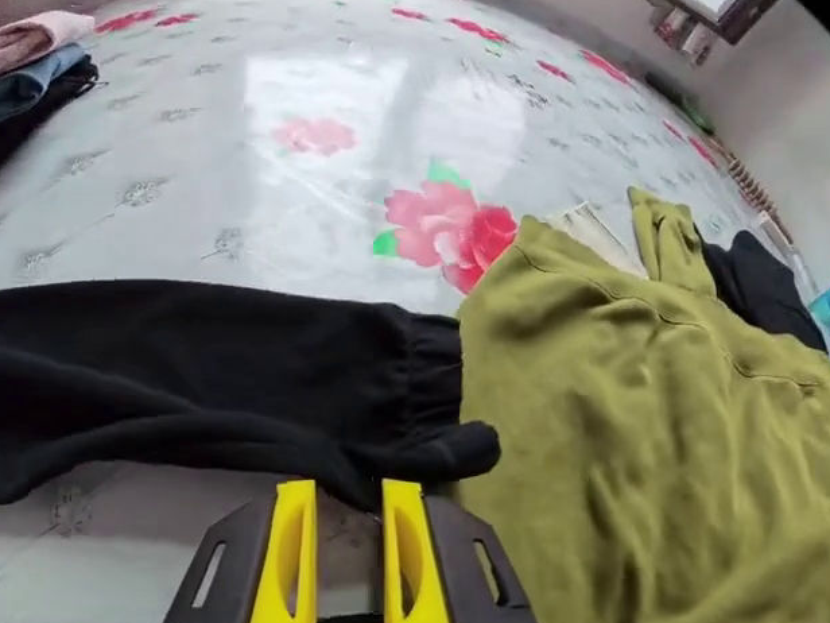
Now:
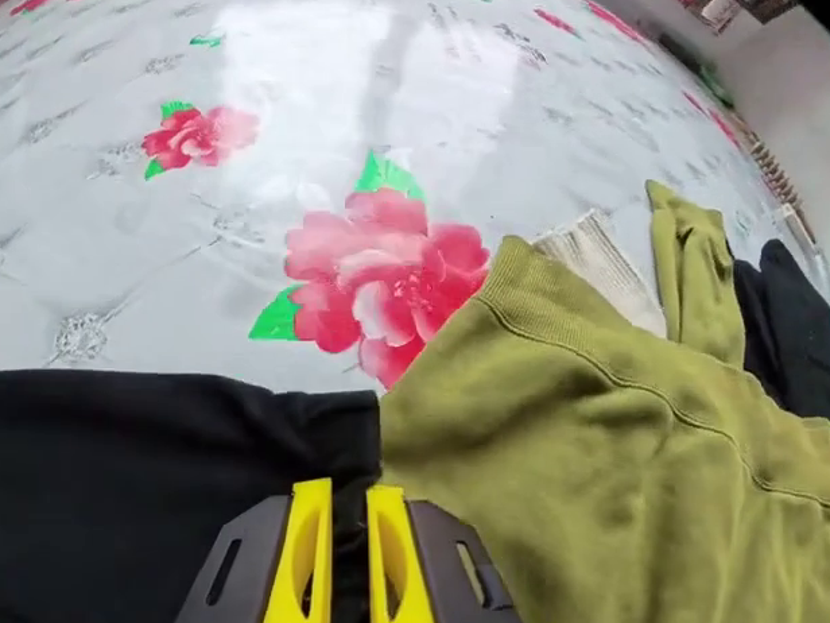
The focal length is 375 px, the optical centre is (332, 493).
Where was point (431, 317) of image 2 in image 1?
[485, 255]
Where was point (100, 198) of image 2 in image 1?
[241, 167]
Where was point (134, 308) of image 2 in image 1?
[279, 232]
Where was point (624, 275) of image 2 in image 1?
[613, 244]
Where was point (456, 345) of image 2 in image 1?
[503, 274]
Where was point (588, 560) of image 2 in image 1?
[620, 408]
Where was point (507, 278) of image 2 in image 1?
[529, 237]
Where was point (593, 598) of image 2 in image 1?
[631, 437]
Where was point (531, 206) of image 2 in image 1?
[541, 199]
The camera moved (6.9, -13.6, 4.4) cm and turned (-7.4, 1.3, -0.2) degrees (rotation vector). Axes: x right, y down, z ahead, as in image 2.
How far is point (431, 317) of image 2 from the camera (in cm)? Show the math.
Match in image 1: (485, 255)
Lens distortion: too large to triangulate
Estimated depth ≈ 21.1 cm
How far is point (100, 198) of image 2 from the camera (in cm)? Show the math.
Match in image 1: (241, 167)
Lens distortion: too large to triangulate
Estimated depth ≈ 18.2 cm
